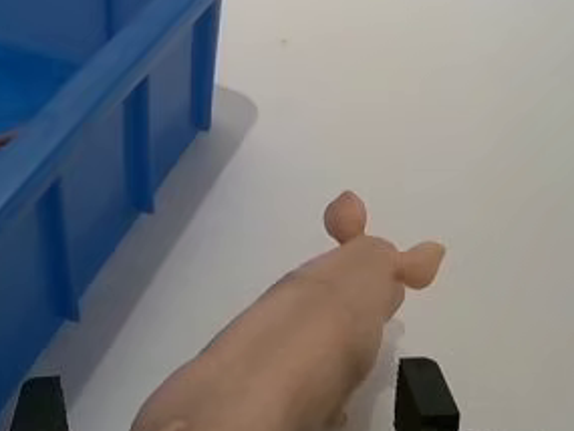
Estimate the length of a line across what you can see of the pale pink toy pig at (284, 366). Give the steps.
Actual size ≈ 3.0 cm
Edge pixels: (234, 319), (339, 417)
Size in pixels = √((339 - 234)² + (417 - 319)²) = 144 px
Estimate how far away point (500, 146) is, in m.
0.295
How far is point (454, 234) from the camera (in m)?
0.259
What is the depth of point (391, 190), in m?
0.273
